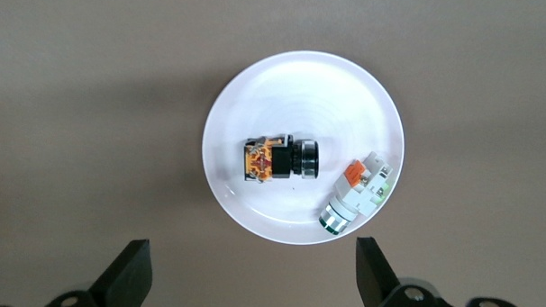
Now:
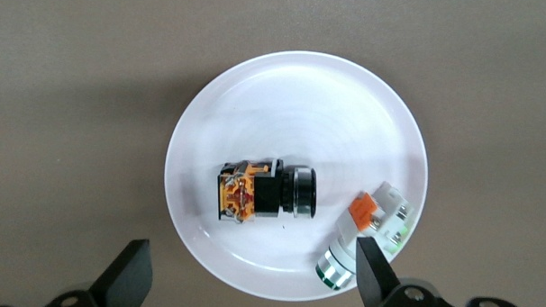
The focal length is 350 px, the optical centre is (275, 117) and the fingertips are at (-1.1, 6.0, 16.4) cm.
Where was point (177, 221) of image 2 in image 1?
[212, 183]
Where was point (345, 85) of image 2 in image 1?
[341, 77]
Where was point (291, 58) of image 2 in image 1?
[298, 56]
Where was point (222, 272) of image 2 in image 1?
[246, 223]
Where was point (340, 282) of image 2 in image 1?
[338, 228]
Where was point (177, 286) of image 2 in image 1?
[211, 236]
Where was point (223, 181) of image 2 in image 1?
[248, 151]
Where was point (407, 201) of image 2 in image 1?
[388, 164]
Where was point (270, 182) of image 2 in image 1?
[284, 151]
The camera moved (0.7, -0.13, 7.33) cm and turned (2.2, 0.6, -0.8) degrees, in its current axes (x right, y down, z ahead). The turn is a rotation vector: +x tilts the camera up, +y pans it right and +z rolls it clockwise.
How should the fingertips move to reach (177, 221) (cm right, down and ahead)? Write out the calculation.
Match in image 1: (212, 183)
Lens distortion: small
Without the rotation = (212, 183) rotated by (-2.2, -0.6, 0.8) degrees = (207, 196)
Parallax in x = 207 − 177 = 30 px
Pixels from centre = 207 − 275 = -68 px
Depth = (focal length × move right − pixels from centre × move ahead) ÷ parallax = (350 × 0.7 − (-68) × 7.33) ÷ 30 = (245 − (-498.44)) ÷ 30 = 743.44 ÷ 30 = 24.8 cm
Right of the camera = (x − centre x) × depth ÷ focal length = (177 − 275) × 24.8 ÷ 350 = -6.9 cm
Down from the camera = (y − centre y) × depth ÷ focal length = (221 − 117) × 24.8 ÷ 350 = 7.4 cm
From the fingertips = (right, down, depth) − fingertips = (-6.9, 7.4, 24.8) − (-1.1, 6.0, 16.4) = (-5.8, 1.4, 8.4) cm
Between the fingers? no
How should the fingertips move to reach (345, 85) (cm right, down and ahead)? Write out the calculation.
Match in image 1: (341, 77)
Lens distortion: small
Without the rotation = (341, 77) rotated by (-2.2, -0.6, 0.8) degrees = (337, 92)
Parallax in x = 337 − 345 = -8 px, too small to triangulate
Depth ≈ 24.4 cm
Right of the camera = (x − centre x) × depth ÷ focal length = (345 − 275) × 24.4 ÷ 350 = 4.9 cm
Down from the camera = (y − centre y) × depth ÷ focal length = (85 − 117) × 24.4 ÷ 350 = -2.2 cm
From the fingertips = (right, down, depth) − fingertips = (4.9, -2.2, 24.4) − (-1.1, 6.0, 16.4) = (6.0, -8.2, 8.0) cm
Between the fingers? no
